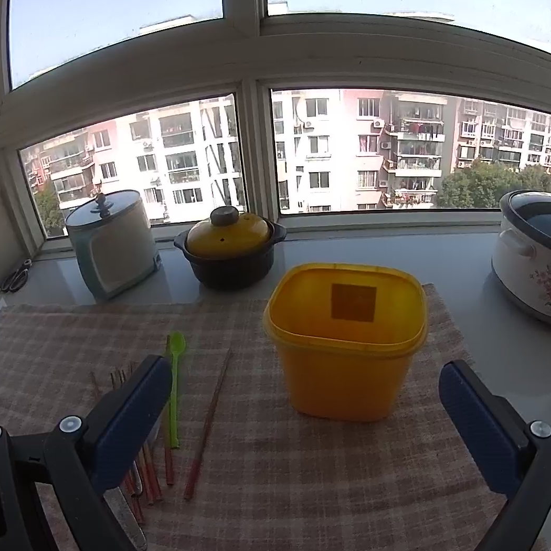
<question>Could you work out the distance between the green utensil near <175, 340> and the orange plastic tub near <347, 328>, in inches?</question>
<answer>Roughly 9 in.</answer>
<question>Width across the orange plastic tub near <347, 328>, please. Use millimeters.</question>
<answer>About 124 mm.</answer>
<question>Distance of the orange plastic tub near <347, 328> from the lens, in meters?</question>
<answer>Roughly 0.38 m.</answer>
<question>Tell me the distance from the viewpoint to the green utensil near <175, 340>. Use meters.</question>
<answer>Looks like 0.42 m.</answer>
